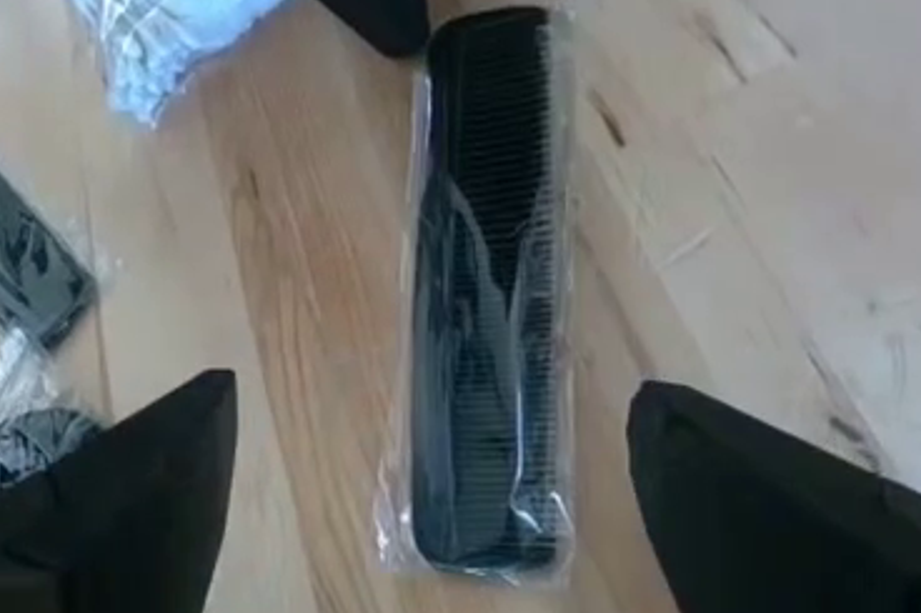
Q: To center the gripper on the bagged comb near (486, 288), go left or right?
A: right
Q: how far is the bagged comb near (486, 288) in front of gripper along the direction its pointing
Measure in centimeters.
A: 6.3 centimeters
